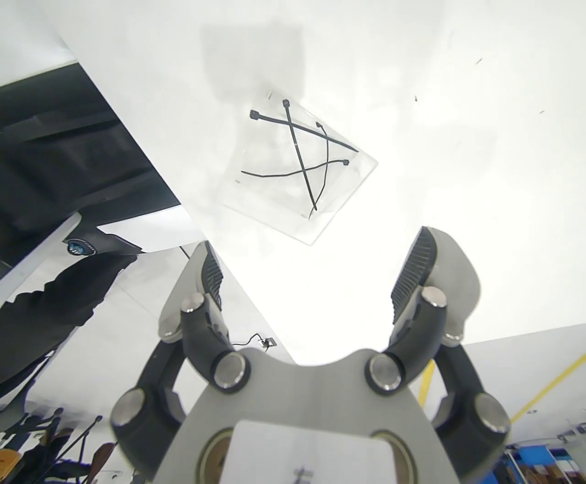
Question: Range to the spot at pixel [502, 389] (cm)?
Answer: 221.7 centimeters.

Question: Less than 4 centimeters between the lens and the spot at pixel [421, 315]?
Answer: No.

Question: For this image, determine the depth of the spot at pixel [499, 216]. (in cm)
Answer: 22.5 centimeters.

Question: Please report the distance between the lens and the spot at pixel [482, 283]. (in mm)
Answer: 286 millimeters.

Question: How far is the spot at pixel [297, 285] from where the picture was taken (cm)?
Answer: 28.0 centimeters.

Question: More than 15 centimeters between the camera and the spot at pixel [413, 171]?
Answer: Yes.

